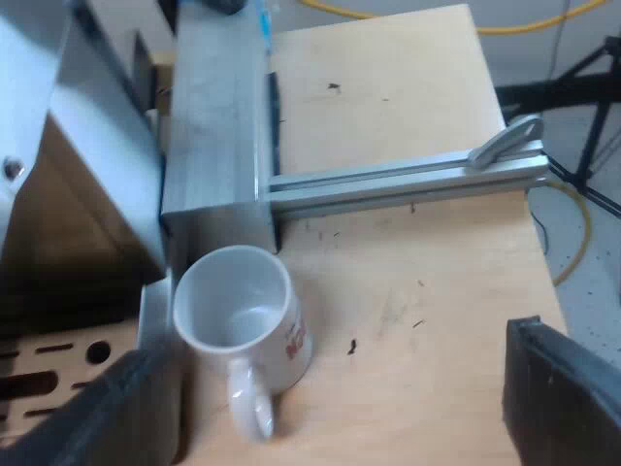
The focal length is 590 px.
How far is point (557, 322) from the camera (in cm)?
45.3
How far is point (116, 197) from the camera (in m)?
0.403
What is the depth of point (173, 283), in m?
0.466
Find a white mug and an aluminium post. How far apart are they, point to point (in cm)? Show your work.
White mug: at (243, 316), depth: about 47.0 cm
Aluminium post: at (213, 126), depth: about 51.3 cm
Gap across the image: about 16.2 cm
Depth gap = 51.3 - 47.0 = 4.3 cm
Distance = sqrt(gap across the image^2 + depth gap^2) = sqrt(16.2^2 + 4.3^2) = 16.8 cm
